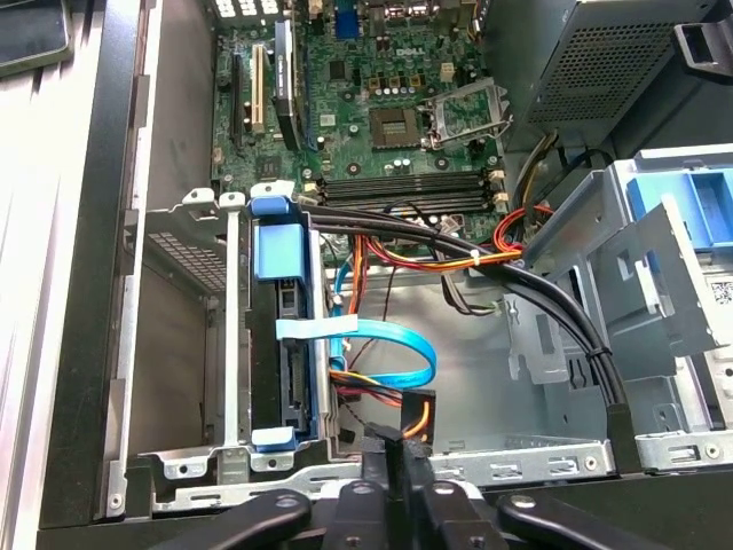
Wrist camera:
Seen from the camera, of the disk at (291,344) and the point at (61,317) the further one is the point at (61,317).
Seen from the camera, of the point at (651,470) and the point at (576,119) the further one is the point at (576,119).
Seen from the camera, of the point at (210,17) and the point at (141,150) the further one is the point at (210,17).
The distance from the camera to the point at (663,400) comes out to 0.20m.
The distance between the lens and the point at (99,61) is 0.22m.
